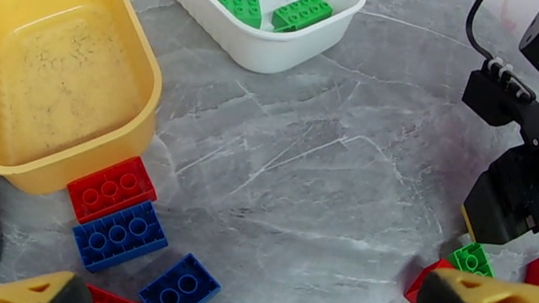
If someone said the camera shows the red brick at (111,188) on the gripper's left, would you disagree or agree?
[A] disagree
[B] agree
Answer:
B
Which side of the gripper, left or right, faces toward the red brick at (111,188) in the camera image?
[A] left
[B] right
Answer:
A
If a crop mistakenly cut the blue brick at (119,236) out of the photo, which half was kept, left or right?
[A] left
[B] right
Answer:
B
